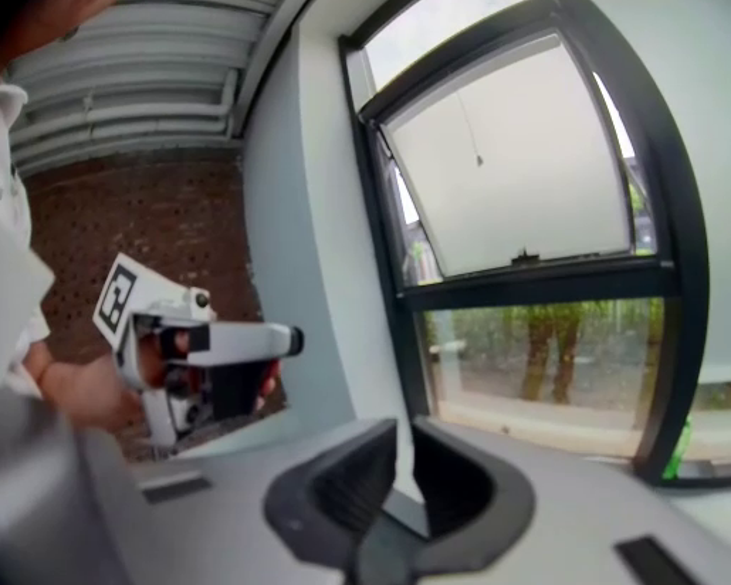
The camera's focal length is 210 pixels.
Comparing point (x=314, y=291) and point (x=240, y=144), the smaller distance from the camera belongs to point (x=314, y=291).
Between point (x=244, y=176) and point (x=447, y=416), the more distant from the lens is point (x=244, y=176).
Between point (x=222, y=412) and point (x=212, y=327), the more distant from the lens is point (x=222, y=412).
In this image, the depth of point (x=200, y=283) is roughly 140 cm.
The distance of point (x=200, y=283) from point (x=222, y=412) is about 163 cm.
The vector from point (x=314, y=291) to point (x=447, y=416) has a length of 90 cm.
